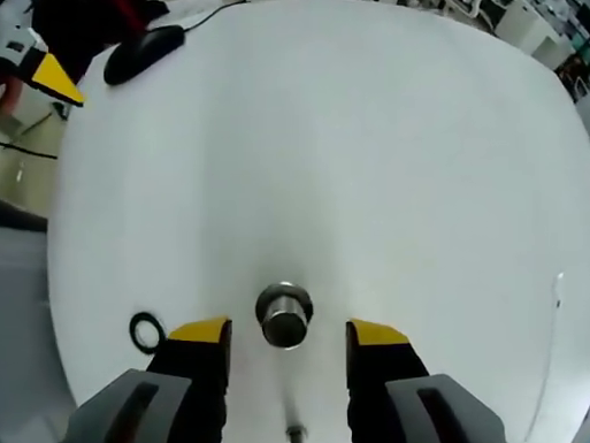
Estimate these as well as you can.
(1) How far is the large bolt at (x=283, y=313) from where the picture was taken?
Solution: 9.4 centimetres
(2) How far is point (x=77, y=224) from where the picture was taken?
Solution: 16.4 centimetres
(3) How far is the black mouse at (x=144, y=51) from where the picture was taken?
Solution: 18.1 centimetres
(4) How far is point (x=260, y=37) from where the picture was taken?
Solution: 21.2 centimetres
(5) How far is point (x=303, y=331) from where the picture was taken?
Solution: 9.4 centimetres
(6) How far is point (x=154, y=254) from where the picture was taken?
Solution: 16.3 centimetres
